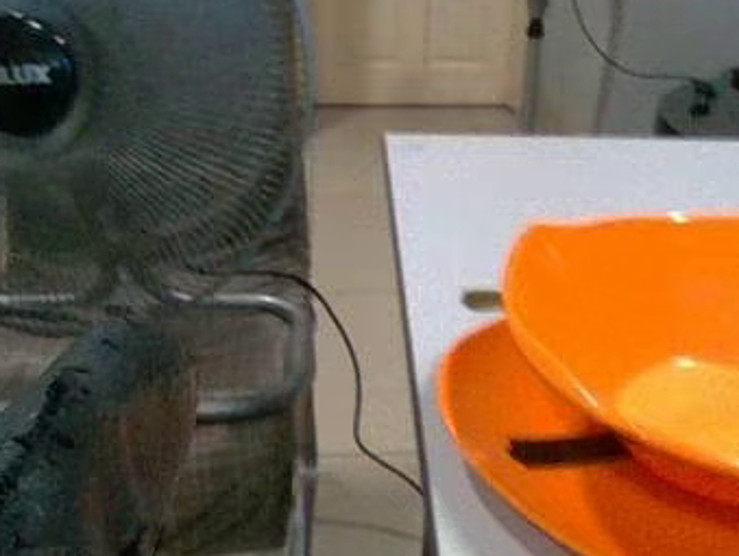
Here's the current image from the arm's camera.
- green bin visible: no
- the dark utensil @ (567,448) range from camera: 31.2 cm
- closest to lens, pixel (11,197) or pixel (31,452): pixel (31,452)
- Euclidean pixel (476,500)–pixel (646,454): 5.8 cm
